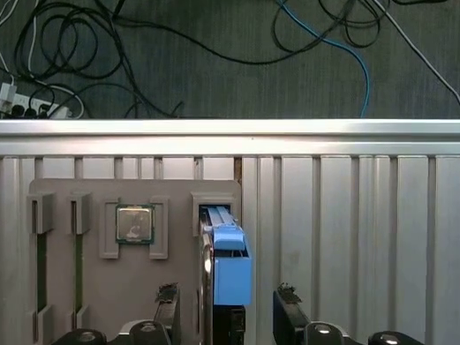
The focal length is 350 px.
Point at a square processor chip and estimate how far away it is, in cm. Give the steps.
Location: (133, 224)
Endpoints: (135, 205), (135, 243)
Size in pixels = 243 − 205 = 38 px
Real size ≈ 3.7 cm
Depth = focal length × real size / size in pixels = 350 × 3.7 / 38 = 34.1 cm
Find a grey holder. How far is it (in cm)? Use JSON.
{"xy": [99, 304], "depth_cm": 34.4}
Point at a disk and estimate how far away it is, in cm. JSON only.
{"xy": [230, 266], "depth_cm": 19.1}
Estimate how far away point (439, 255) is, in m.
0.354
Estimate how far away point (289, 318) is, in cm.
12.1
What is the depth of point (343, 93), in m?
1.185
